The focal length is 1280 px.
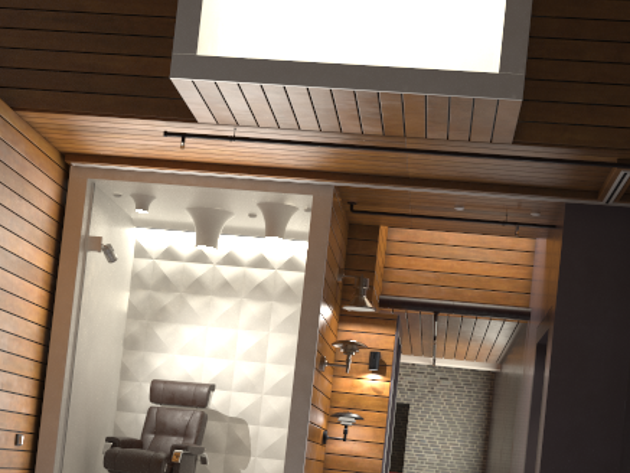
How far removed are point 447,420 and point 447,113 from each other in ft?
37.6

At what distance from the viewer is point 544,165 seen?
8.62 m

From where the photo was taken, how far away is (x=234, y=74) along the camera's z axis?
746cm

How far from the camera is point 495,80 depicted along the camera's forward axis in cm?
732

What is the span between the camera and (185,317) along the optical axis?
11.2m

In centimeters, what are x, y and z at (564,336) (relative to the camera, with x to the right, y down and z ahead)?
(180, 73, 933)

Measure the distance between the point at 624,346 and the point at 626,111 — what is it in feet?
6.33

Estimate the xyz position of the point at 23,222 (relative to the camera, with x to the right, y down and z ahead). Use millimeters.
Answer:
(-2028, -97, 8873)

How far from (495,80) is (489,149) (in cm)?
110

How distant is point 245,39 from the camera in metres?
9.10

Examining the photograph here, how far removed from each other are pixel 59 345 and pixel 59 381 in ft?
0.89

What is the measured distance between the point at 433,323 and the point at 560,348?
384 cm

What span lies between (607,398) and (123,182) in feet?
12.9

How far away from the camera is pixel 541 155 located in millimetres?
8385

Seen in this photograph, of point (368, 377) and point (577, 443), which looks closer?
point (577, 443)

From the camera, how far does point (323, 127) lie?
27.0 feet

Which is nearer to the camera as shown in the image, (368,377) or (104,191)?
(104,191)

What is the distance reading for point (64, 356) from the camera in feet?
31.1

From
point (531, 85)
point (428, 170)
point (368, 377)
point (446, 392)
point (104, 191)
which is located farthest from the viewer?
point (446, 392)

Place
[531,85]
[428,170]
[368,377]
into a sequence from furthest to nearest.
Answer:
[368,377]
[428,170]
[531,85]

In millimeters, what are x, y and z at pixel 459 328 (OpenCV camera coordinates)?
(1482, 948, 13243)

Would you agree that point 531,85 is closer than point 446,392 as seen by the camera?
Yes

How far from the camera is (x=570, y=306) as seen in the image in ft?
30.7
